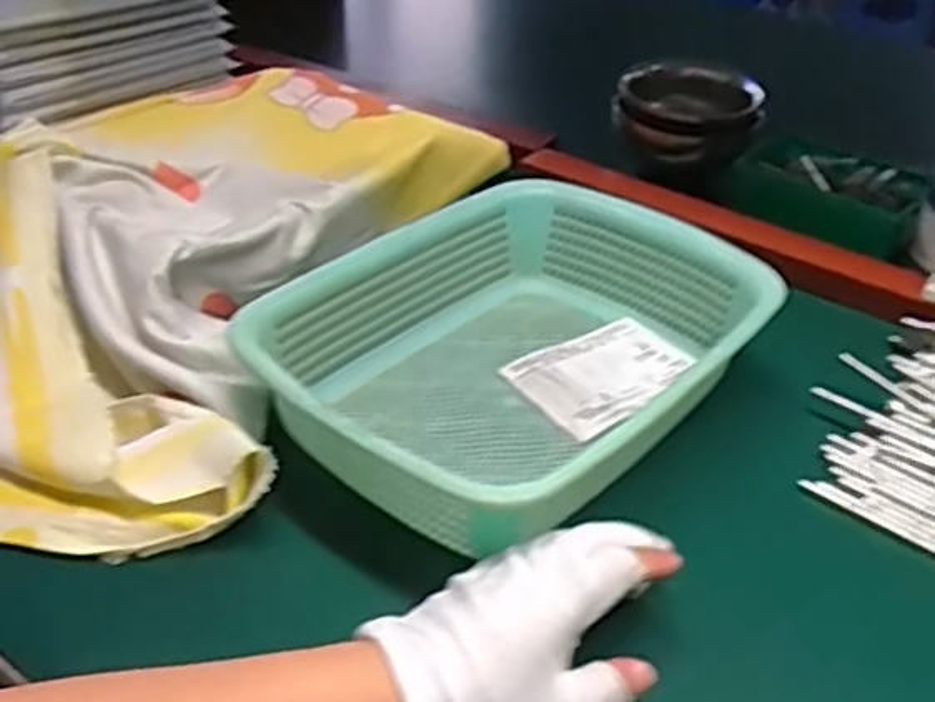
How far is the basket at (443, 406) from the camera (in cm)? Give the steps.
Opposite edges: (312, 458), (737, 246)
Actual size ≈ 29.3 cm
Apparent size = √((737 - 312)² + (458 - 246)²) = 475 px
Focal length ≈ 960 px
Depth = focal length × actual size / apparent size = 960 × 29.3 / 475 = 59.2 cm
